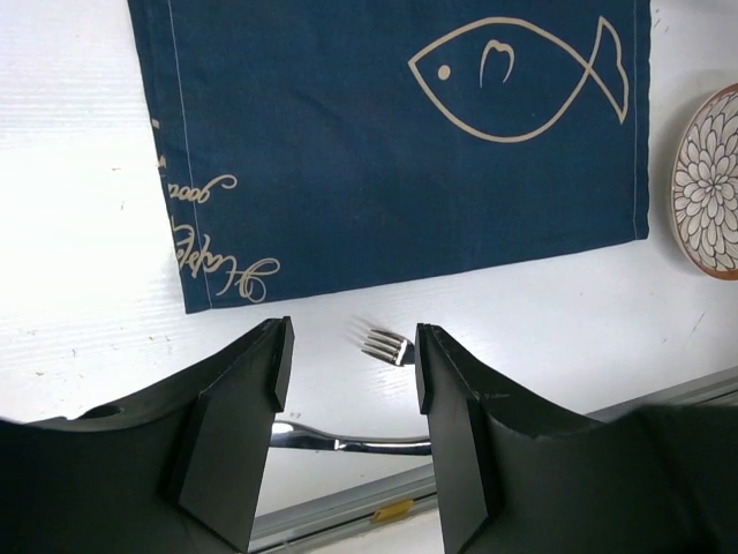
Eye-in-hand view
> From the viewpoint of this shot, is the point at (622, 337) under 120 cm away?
yep
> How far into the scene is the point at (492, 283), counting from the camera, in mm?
About 429 mm from the camera.
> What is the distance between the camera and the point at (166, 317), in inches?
13.4 in from the camera.
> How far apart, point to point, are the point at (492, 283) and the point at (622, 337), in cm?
The distance is about 18.4 cm.
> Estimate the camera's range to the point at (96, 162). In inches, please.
That's 12.2 in.
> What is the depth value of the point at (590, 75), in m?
The depth is 0.431 m.
